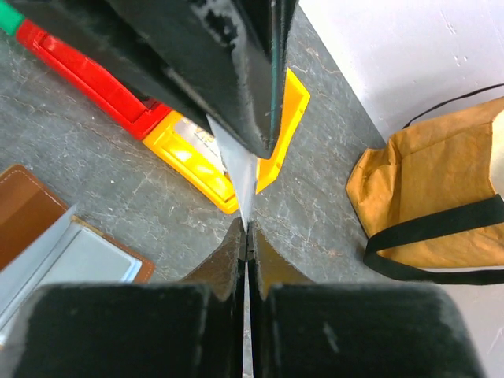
Am I, at my fingertips, closer than 0.077 m to the credit card? (Y/N) Y
